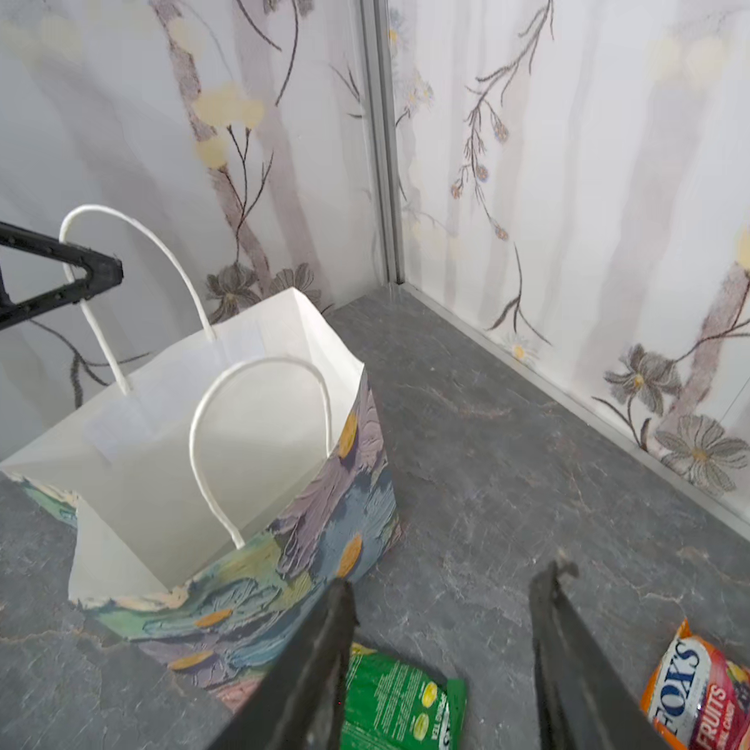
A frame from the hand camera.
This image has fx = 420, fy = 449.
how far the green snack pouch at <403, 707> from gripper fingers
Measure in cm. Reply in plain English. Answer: Approximately 34.3 centimetres.
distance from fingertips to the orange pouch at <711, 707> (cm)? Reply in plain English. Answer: roughly 40.8 centimetres
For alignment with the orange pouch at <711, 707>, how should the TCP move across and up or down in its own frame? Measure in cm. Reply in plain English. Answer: Move the gripper 22.9 centimetres right and 31.2 centimetres down.
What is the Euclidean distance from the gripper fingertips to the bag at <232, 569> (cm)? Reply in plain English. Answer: It measures 16.7 centimetres.
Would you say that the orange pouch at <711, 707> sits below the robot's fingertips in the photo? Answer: Yes.
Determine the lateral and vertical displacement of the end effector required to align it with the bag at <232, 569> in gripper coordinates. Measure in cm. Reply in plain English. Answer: The alignment correction needed for the bag at <232, 569> in the tool frame is 10.3 centimetres left and 9.9 centimetres down.
